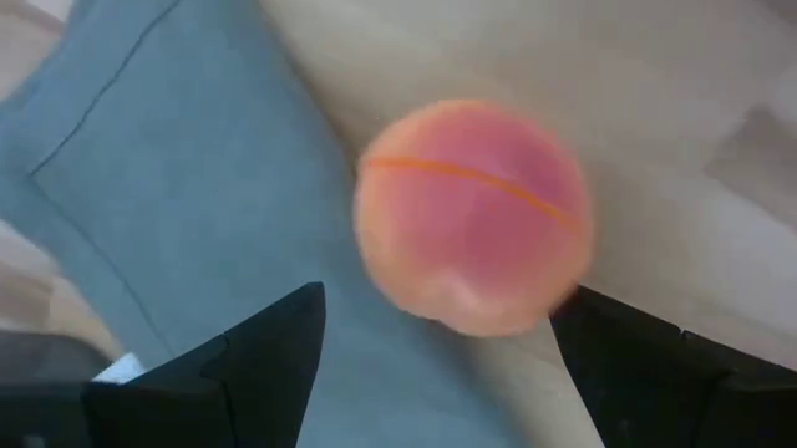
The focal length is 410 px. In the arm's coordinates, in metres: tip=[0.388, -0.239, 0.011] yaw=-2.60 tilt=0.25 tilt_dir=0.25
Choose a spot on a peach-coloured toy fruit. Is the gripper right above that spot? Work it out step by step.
Peach-coloured toy fruit: at (475, 219)
Where the gripper would land: (438, 294)
Gap right in the picture ≈ 0.010 m
Gap up in the picture ≈ 0.027 m
Picture right, in the arm's axes = (cos(yaw), sin(yaw)) = (cos(-2.60), sin(-2.60)) = (-0.857, -0.516)
Picture up, in the arm's axes = (-sin(yaw), cos(yaw)) = (0.516, -0.857)
Move = gap right × picture right + gap up × picture up = 0.010 × (-0.857, -0.516) + 0.027 × (0.516, -0.857) = (0.005, -0.028) m
New position = tip + move = (0.388, -0.239) + (0.005, -0.028) = (0.393, -0.267) m
Length of the move = √(0.005² + (-0.028)²) = 0.028 m
Lined up (within 0.02 m)? 0.028 ≥ 0.02, so no
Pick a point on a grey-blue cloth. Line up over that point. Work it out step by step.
Grey-blue cloth: at (176, 179)
Where the gripper would land: (438, 294)
Gap right in the picture ≈ -0.079 m
Gap up in the picture ≈ 0.028 m
Picture right, in the arm's axes = (cos(yaw), sin(yaw)) = (cos(-2.60), sin(-2.60)) = (-0.857, -0.516)
Picture up, in the arm's axes = (-sin(yaw), cos(yaw)) = (0.516, -0.857)
Move = gap right × picture right + gap up × picture up = -0.079 × (-0.857, -0.516) + 0.028 × (0.516, -0.857) = (0.082, 0.017) m
New position = tip + move = (0.388, -0.239) + (0.082, 0.017) = (0.470, -0.222) m
Length of the move = √(0.082² + 0.017²) = 0.084 m
Lined up before the move (within 0.02 m)? 0.084 ≥ 0.02, so no
